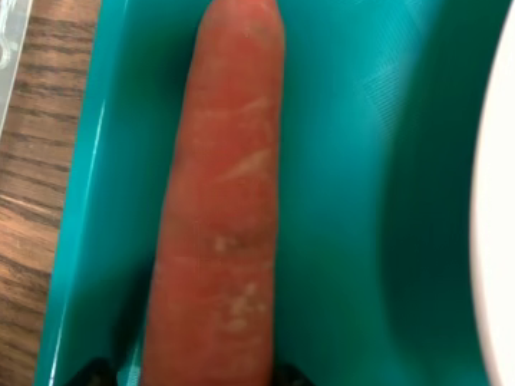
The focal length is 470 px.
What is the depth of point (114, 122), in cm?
8.2
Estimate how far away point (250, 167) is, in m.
0.078
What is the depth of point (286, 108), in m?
0.087
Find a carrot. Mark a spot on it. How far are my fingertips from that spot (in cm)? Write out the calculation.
Where the fingertips would meet: at (188, 383), depth ≈ 9.5 cm
Carrot: at (207, 365), depth ≈ 7.6 cm
Forward = object depth - fingertip depth = 7.6 - 9.5 = -1.9 cm
Right of the fingertips ≈ 0.3 cm
Down from the fingertips ≈ -1.0 cm
Total distance = √(forward² + right² + down²) = √((-1.9)² + 0.3² + (-1.0)²) = 2.2 cm
